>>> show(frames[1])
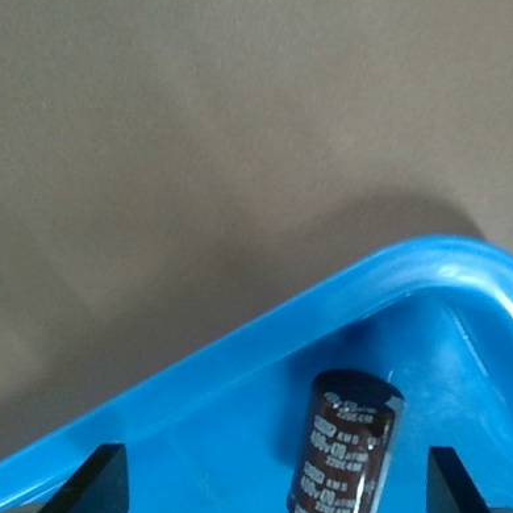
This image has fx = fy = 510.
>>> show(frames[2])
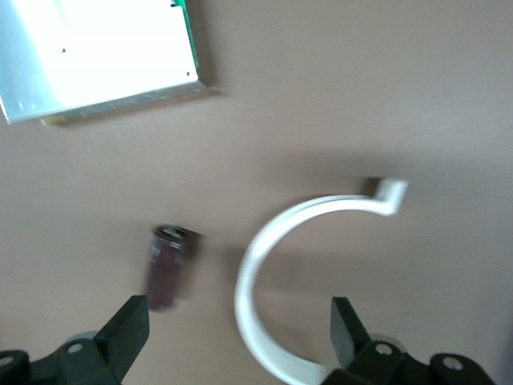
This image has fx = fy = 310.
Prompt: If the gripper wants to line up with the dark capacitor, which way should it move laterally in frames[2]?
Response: left

